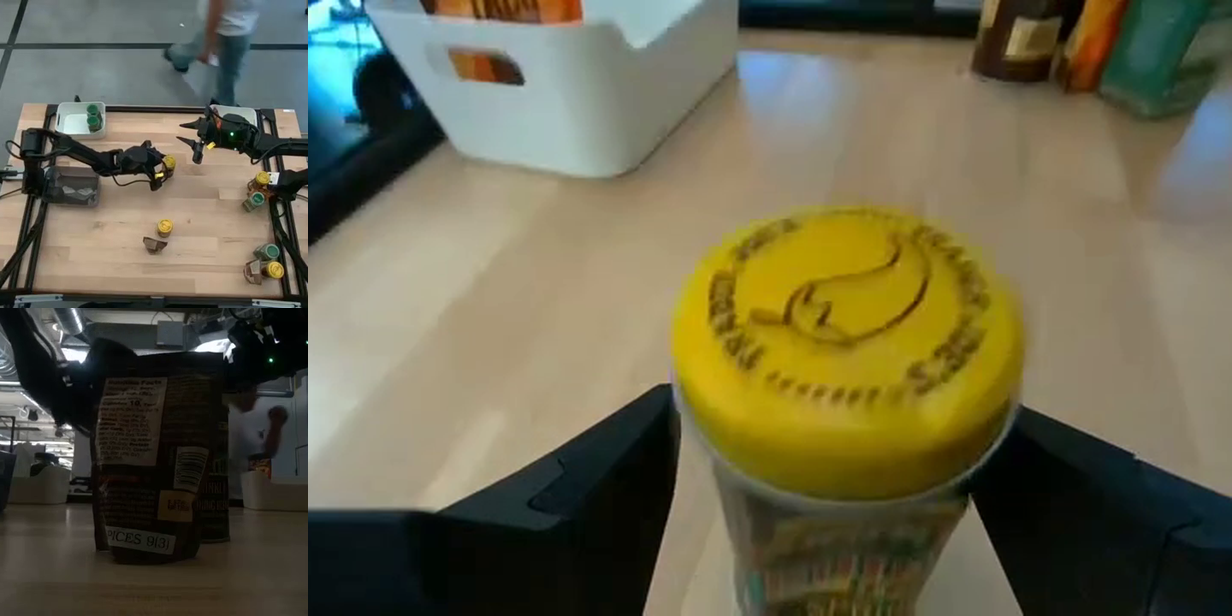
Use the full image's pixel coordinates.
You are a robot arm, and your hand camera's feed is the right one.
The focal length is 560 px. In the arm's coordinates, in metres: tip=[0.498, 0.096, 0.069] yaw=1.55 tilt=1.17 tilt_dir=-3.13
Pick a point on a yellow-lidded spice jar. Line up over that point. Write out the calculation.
Yellow-lidded spice jar: at (847, 371)
Spot straight below the gripper: (805, 411)
Gap right in the picture ≈ 0.003 m
Gap up in the picture ≈ -0.023 m (measured parallel to the ground, though from here the point appears above the landing spot)
Picture right, in the arm's axes = (cos(yaw), sin(yaw)) = (cos(1.55), sin(1.55)) = (0.021, 1.000)
Picture up, in the arm's axes = (-sin(yaw), cos(yaw)) = (-1.000, 0.021)
Move = gap right × picture right + gap up × picture up = 0.003 × (0.021, 1.000) + (-0.023) × (-1.000, 0.021) = (0.023, 0.003) m
New position = tip + move = (0.498, 0.096) + (0.023, 0.003) = (0.521, 0.099) m
Length of the move = √(0.023² + 0.003²) = 0.023 m
Lined up before the move (within 0.02 m)? 0.023 ≥ 0.02, so no
